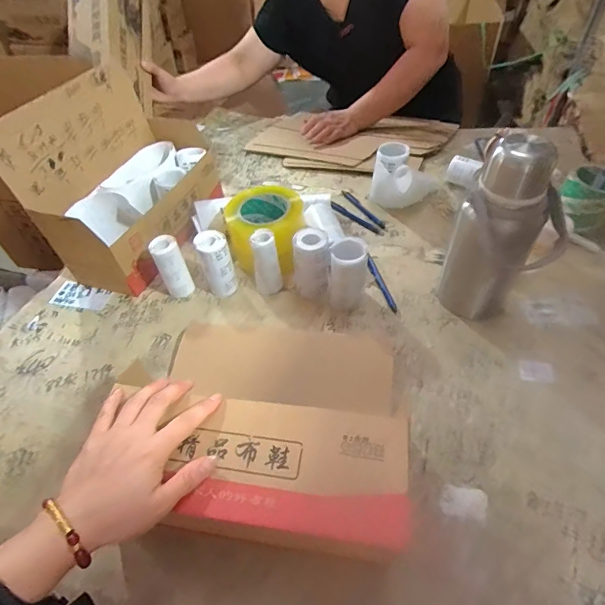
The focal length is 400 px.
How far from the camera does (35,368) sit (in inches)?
23.31

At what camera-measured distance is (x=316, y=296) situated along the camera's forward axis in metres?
0.64

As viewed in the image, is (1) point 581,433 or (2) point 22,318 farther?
(2) point 22,318

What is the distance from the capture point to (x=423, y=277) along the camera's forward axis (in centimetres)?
64.8

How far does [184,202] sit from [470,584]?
678mm

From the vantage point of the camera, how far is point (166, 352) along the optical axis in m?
0.60

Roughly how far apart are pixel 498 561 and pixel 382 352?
0.26 meters

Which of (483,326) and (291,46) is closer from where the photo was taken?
(483,326)

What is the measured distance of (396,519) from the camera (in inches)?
12.99

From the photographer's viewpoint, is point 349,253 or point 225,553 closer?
point 225,553

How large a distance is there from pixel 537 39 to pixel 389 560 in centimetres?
251.8

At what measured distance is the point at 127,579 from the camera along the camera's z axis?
0.42 m

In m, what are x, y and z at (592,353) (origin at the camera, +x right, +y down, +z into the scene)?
(0.393, 0.069, 0.547)

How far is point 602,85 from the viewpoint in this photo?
43.12 inches

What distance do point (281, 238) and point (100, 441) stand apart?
15.70 inches

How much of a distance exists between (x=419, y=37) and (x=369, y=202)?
0.51 metres

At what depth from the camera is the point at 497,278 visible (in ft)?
1.75

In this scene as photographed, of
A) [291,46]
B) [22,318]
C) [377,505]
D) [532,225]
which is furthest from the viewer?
[291,46]

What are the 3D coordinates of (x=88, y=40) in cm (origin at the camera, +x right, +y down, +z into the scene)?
(-48.3, -59.0, 91.0)

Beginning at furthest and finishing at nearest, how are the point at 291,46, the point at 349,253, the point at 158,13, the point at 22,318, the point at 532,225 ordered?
the point at 158,13, the point at 291,46, the point at 22,318, the point at 349,253, the point at 532,225

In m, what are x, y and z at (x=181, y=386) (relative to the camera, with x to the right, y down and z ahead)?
(-0.124, 0.086, 0.413)

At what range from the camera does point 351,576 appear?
0.42m

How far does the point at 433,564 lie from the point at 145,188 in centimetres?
71.9
